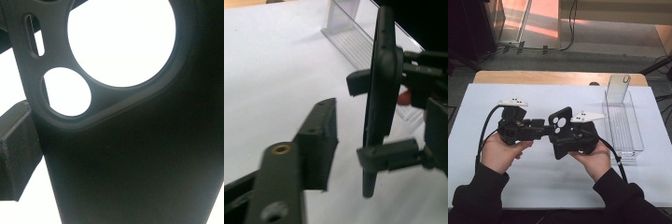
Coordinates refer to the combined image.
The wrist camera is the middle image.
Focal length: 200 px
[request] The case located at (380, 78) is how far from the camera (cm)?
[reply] approx. 11.4 cm
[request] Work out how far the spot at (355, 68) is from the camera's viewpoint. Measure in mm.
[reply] approx. 386 mm
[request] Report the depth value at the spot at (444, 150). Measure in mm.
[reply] approx. 87 mm
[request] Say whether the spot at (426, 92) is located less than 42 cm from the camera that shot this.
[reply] yes
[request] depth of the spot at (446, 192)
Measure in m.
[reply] approx. 0.301 m
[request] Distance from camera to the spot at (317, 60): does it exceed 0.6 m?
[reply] no
